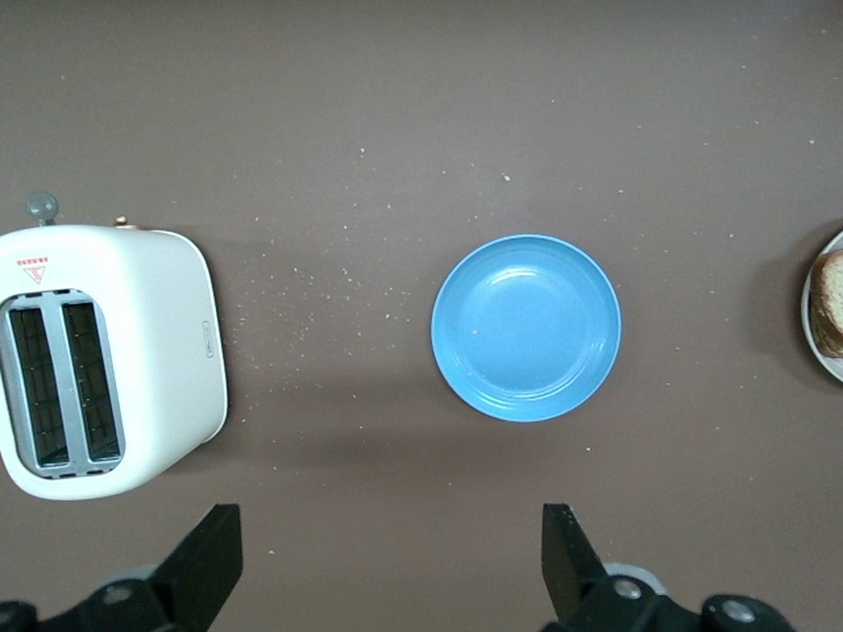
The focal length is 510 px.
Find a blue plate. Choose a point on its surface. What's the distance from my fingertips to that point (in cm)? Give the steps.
Where the fingertips would meet: pixel (394, 514), depth ≈ 16.4 cm
Blue plate: pixel (524, 328), depth ≈ 54.9 cm
Ahead = object depth - fingertip depth = 54.9 - 16.4 = 38.5 cm
Right of the fingertips ≈ 11.6 cm
Down from the fingertips ≈ -5.5 cm
Total distance = sqrt(ahead^2 + right^2 + down^2) = sqrt(38.5^2 + 11.6^2 + (-5.5)^2) = 40.6 cm
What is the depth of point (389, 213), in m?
0.543
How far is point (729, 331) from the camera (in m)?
0.555
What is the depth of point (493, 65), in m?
0.526
